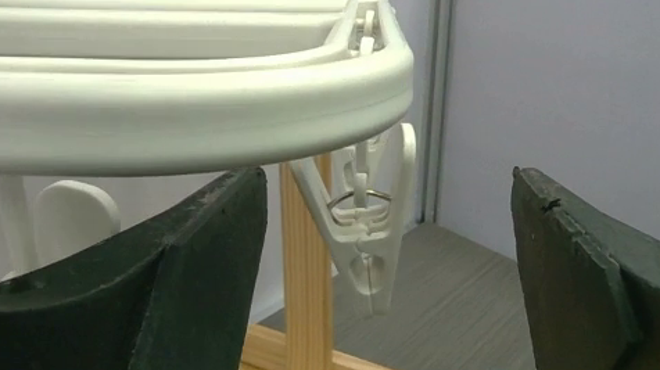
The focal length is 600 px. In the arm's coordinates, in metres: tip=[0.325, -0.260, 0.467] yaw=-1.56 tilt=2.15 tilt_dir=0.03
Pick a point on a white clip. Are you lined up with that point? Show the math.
White clip: pixel (362, 227)
Spot straight below the gripper: (386, 228)
Gap right in the image ≈ -0.006 m
Gap up in the image ≈ -0.003 m
Image right, in the arm's axes = (cos(yaw), sin(yaw)) = (cos(-1.56), sin(-1.56)) = (0.011, -1.000)
Image up, in the arm's axes = (-sin(yaw), cos(yaw)) = (1.000, 0.011)
Move = gap right × image right + gap up × image up = -0.006 × (0.011, -1.000) + (-0.003) × (1.000, 0.011) = (-0.003, 0.006) m
Target = tip + move = (0.325, -0.260) + (-0.003, 0.006) = (0.322, -0.254) m
Length of the move = √((-0.003)² + 0.006²) = 0.007 m
Lined up (within 0.02 m)? 0.007 < 0.02, so yes
